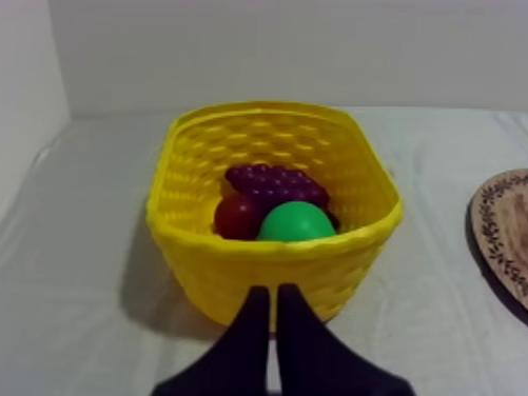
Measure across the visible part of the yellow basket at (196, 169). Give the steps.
True size ≈ 18.0 cm
Opposite edges: (146, 219), (402, 203)
Size in the image = √((402 - 146)² + (219 - 203)²) = 256 px
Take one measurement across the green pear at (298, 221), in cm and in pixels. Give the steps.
True size ≈ 6.0 cm
Opposite edges: (262, 221), (330, 221)
Size in the image = 330 - 262 = 68 px
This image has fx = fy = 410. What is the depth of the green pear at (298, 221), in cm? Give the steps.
Depth = focal length × true size / size in the image = 410 × 6.0 / 68 = 36.2 cm
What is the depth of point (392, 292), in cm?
34.9
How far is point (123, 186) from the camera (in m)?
0.511
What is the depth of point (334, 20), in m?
0.610
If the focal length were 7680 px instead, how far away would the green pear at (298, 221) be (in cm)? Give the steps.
Depth = focal length × true size / size in the image = 7680 × 6.0 / 68 = 677.6 cm
